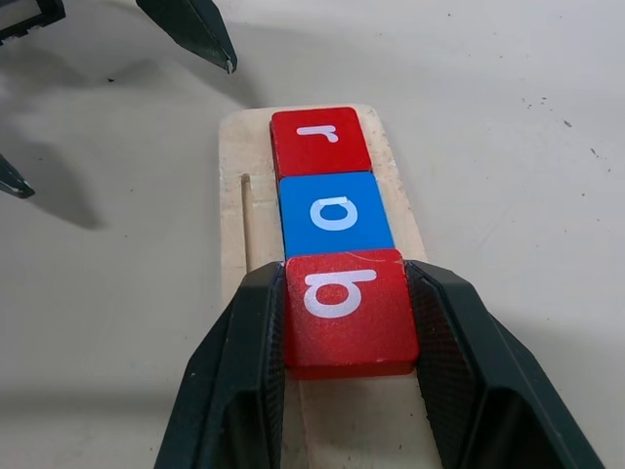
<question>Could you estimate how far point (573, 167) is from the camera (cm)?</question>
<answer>14.1 centimetres.</answer>
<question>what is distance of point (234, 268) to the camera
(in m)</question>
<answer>0.108 metres.</answer>
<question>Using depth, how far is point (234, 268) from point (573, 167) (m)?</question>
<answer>0.127 metres.</answer>
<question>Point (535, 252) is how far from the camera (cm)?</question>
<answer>11.9 centimetres.</answer>
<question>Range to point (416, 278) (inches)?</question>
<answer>3.4 inches.</answer>
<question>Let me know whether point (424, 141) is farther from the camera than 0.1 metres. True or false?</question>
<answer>True.</answer>
